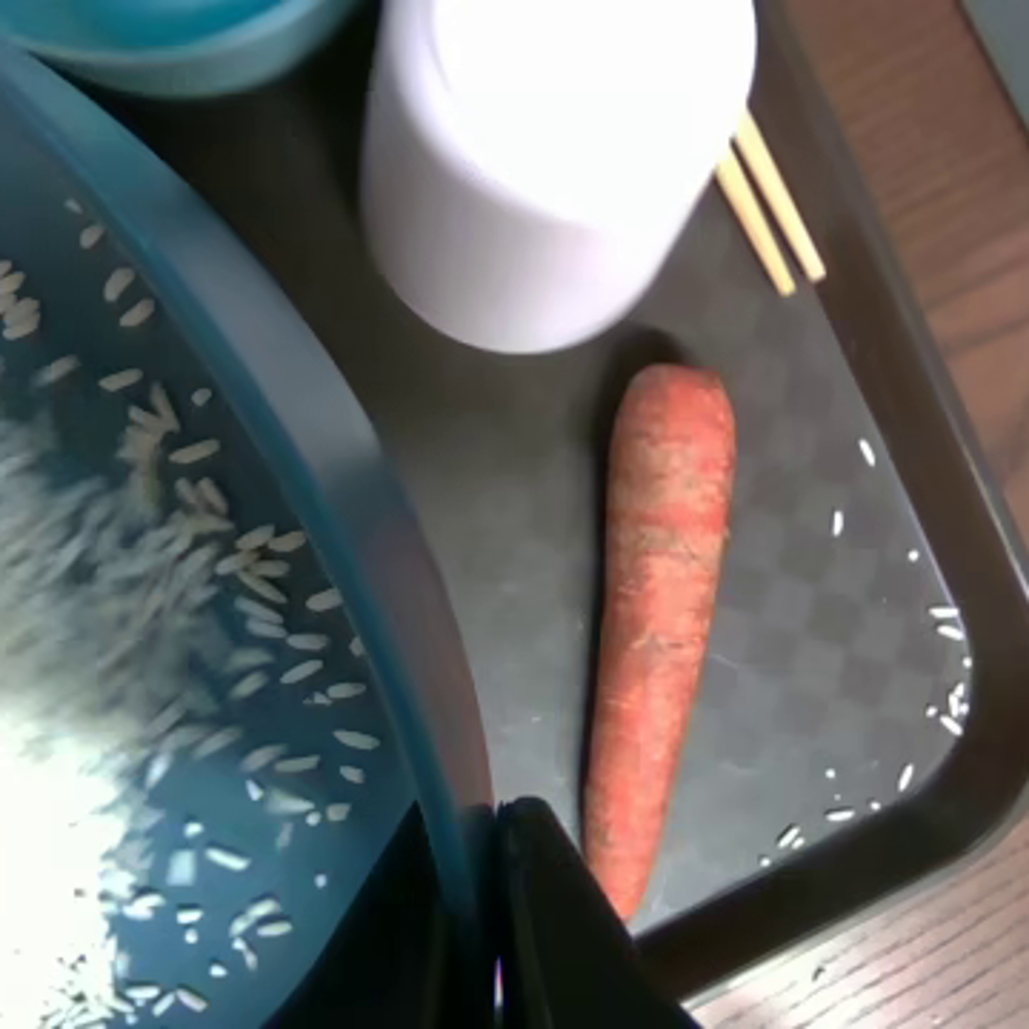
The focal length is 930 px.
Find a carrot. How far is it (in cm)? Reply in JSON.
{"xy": [675, 424], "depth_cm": 19.7}
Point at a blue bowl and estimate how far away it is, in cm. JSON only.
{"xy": [155, 47], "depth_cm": 18.1}
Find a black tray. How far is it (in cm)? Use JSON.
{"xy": [836, 661], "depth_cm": 22.6}
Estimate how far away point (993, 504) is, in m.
0.21
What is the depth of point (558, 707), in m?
0.22
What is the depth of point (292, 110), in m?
0.21
